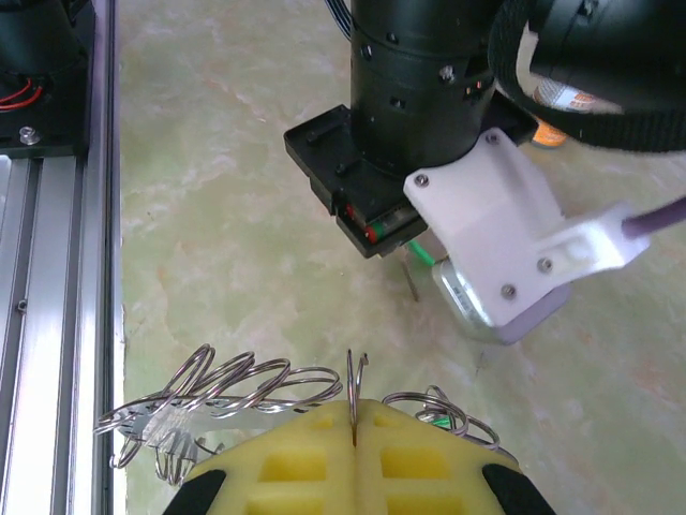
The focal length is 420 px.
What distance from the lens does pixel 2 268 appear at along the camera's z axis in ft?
0.866

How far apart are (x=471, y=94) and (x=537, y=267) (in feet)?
0.229

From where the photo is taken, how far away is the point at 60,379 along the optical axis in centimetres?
23.8

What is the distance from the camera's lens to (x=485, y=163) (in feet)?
0.560

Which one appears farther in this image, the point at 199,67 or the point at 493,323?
the point at 199,67

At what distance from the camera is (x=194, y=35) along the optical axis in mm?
412

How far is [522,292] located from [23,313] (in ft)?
0.930

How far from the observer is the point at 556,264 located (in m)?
0.159

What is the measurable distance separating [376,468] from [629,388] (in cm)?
30.8

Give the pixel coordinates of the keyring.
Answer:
[247,387]

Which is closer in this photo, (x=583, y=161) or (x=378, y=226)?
(x=378, y=226)

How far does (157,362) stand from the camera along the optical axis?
250 millimetres

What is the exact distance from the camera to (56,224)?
0.286m

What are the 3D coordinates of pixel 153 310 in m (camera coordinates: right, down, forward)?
(-0.123, 0.033, 0.265)

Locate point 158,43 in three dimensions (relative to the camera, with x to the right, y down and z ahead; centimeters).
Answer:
(-18.1, -20.6, 39.8)

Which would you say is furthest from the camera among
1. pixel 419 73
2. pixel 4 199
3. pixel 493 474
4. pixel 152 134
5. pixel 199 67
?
pixel 199 67

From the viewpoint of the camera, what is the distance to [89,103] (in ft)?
1.118

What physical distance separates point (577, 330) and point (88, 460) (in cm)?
32.8
